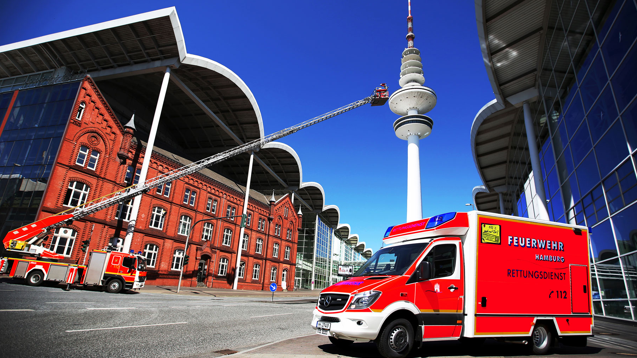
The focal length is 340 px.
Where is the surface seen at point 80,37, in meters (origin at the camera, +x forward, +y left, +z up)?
(27.39, 19.04, 11.29)

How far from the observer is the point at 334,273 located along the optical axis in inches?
2879

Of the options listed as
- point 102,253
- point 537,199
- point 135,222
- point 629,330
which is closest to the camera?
point 629,330

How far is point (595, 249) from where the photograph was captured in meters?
14.7

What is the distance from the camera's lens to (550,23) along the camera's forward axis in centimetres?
1820

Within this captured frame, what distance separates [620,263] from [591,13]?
33.6ft

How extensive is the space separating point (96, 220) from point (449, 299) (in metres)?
26.3

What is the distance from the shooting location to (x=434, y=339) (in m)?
6.57

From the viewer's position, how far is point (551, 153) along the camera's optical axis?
2096cm

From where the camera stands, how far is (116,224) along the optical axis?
26858 millimetres

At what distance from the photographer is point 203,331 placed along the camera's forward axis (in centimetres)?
849

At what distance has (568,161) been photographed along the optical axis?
18.1m

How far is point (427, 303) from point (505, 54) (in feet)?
65.2

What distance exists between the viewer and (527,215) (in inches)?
1178

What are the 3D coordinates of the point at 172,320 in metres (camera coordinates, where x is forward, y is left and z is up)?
(9.68, 4.17, -4.05)

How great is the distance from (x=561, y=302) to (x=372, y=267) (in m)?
4.30

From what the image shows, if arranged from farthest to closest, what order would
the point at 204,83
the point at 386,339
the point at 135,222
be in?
1. the point at 204,83
2. the point at 135,222
3. the point at 386,339

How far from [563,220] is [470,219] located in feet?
52.7

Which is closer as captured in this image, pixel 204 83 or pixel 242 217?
pixel 242 217

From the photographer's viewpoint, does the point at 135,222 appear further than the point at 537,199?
Yes

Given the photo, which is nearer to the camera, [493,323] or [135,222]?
[493,323]

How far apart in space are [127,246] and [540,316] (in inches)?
1013

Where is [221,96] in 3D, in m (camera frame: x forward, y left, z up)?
(35.53, 10.13, 8.61)
